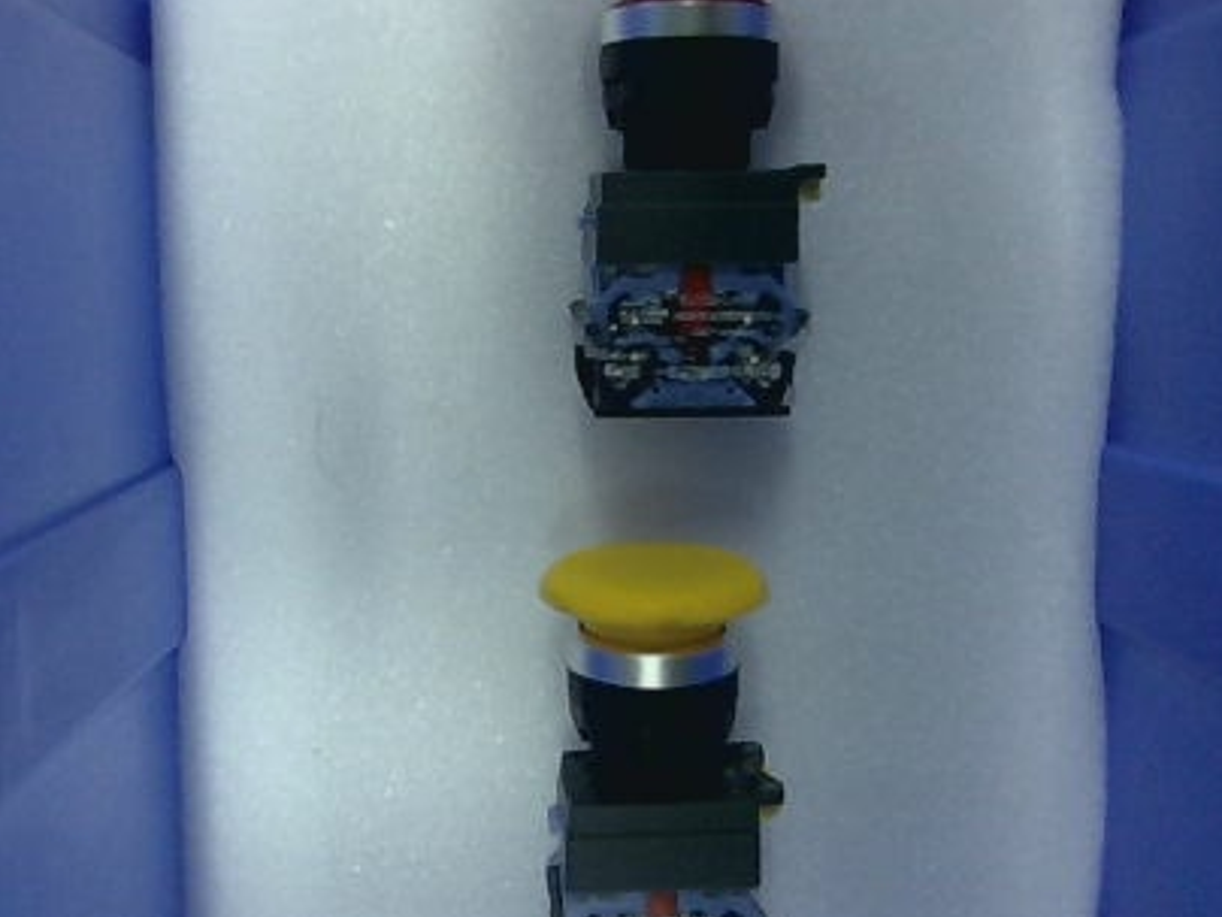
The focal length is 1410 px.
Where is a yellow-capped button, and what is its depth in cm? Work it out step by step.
Pixel: (639, 597)
Edge pixels: (542, 596), (766, 596)
Size in pixels = 766 - 542 = 224 px
True size ~ 3.9 cm
Distance from the camera = focal length * true size / size in pixels = 1410 * 3.9 / 224 = 24.5 cm
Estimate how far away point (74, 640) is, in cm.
21.7
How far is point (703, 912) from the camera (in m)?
0.239
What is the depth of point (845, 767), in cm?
27.3
